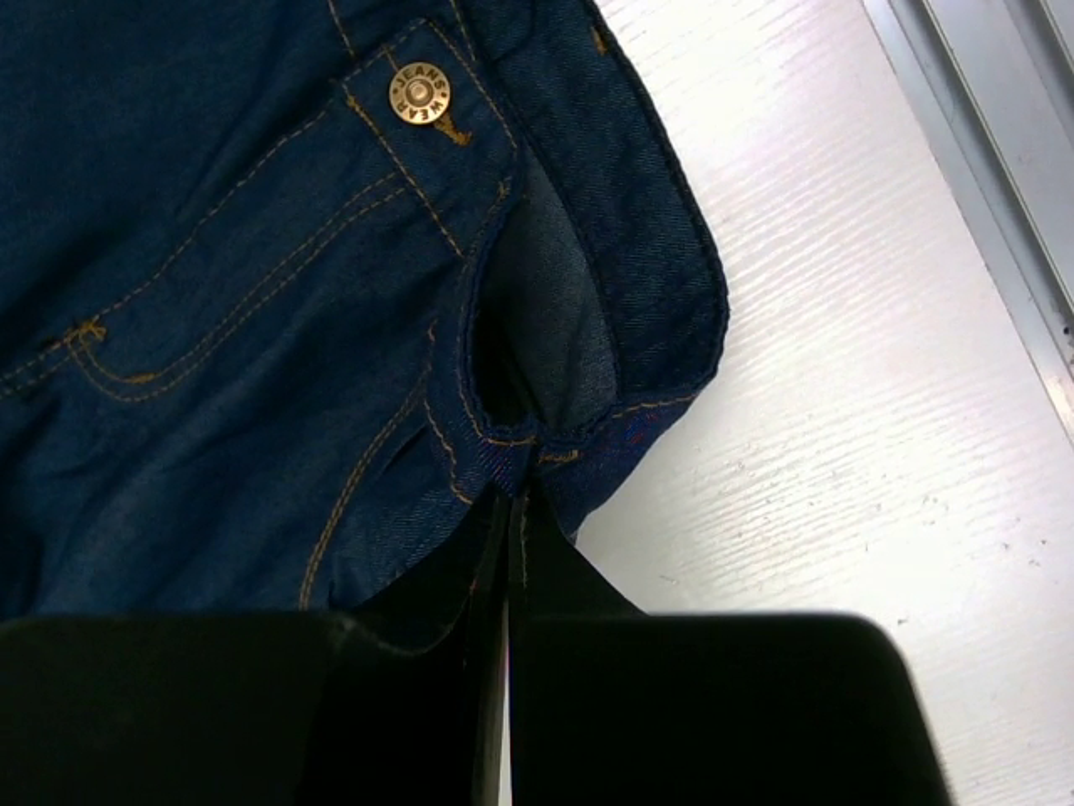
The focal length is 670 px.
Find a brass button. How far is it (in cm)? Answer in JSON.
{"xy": [422, 93], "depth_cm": 23.0}
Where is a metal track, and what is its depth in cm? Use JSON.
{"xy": [990, 136], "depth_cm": 21.2}
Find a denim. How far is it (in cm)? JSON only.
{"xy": [254, 252], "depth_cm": 25.2}
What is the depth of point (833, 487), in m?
0.23
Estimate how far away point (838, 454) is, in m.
0.23
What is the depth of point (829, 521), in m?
0.24
